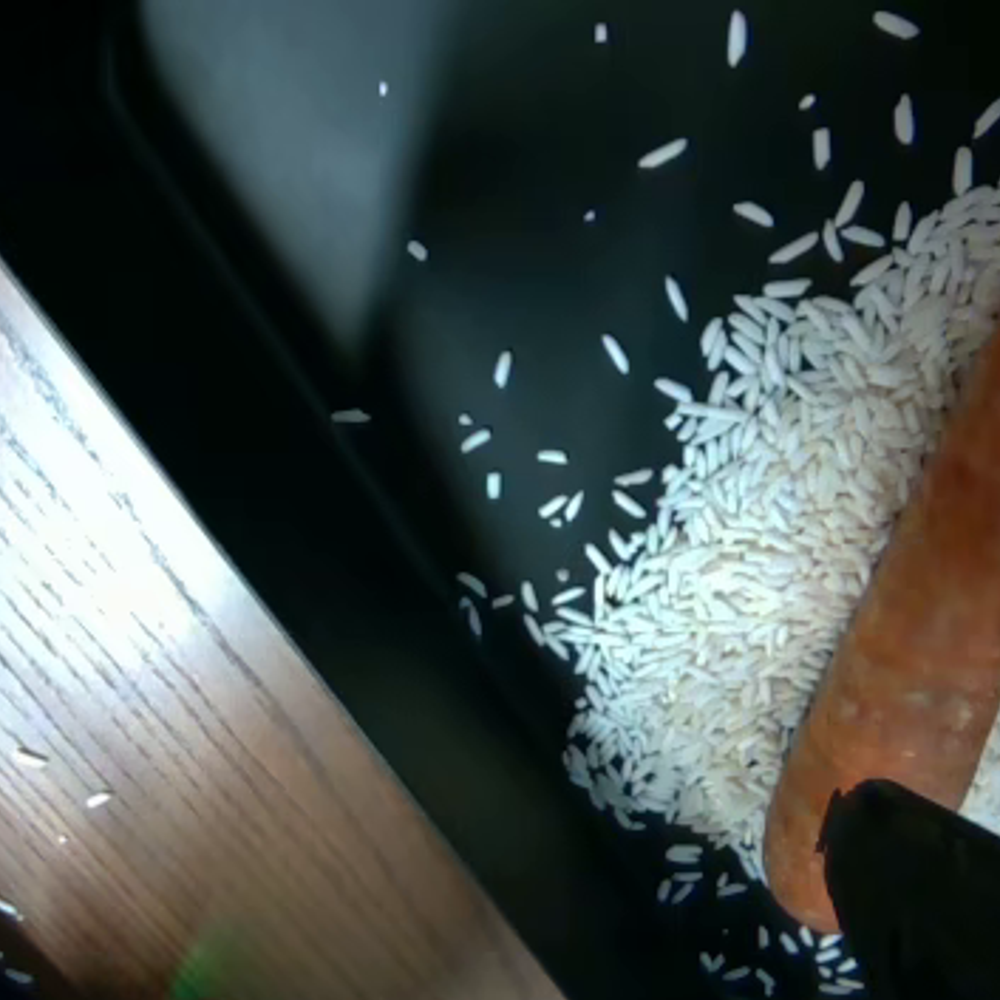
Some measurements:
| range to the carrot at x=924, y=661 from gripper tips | 100 millimetres. |
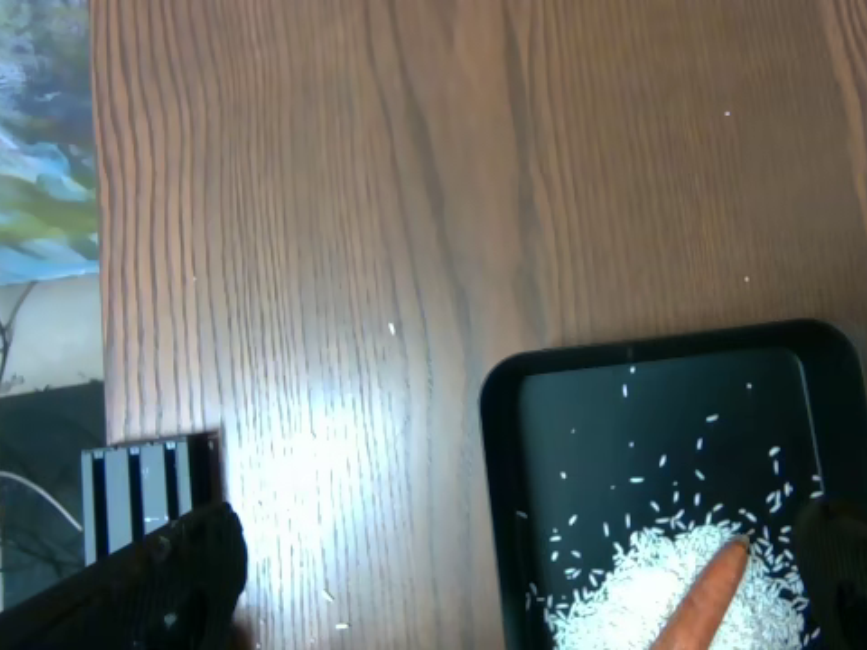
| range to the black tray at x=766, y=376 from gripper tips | 265 millimetres. |
